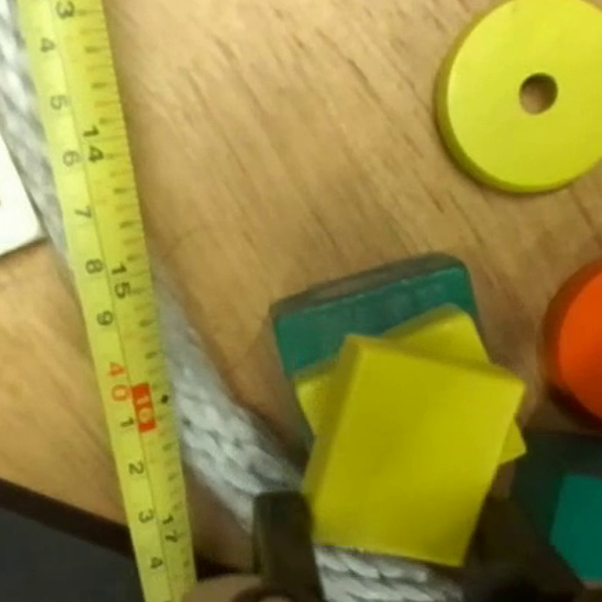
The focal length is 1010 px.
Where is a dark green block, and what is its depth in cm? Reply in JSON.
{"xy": [372, 314], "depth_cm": 18.9}
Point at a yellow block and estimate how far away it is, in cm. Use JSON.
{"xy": [417, 453], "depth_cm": 16.4}
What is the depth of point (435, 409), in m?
0.163
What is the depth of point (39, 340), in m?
0.224
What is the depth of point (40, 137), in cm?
19.7
